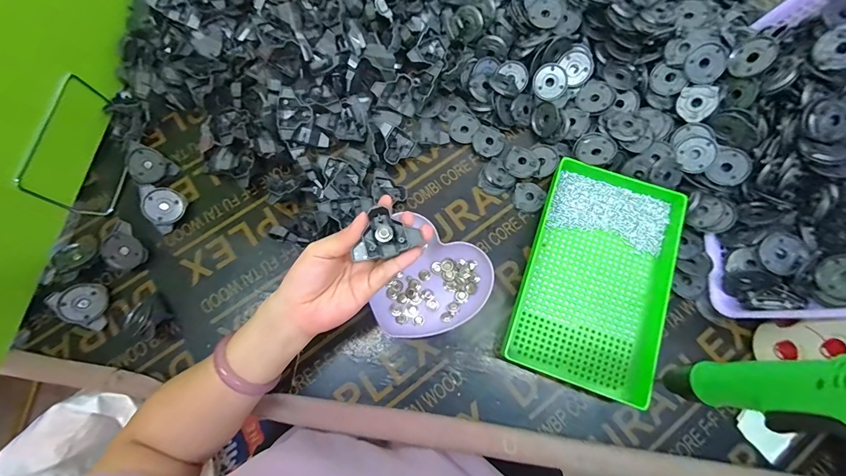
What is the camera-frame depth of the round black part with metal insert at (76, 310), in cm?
42.3
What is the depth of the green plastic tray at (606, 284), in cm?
42.8
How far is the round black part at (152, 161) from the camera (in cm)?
47.5
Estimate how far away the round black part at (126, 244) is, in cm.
44.3
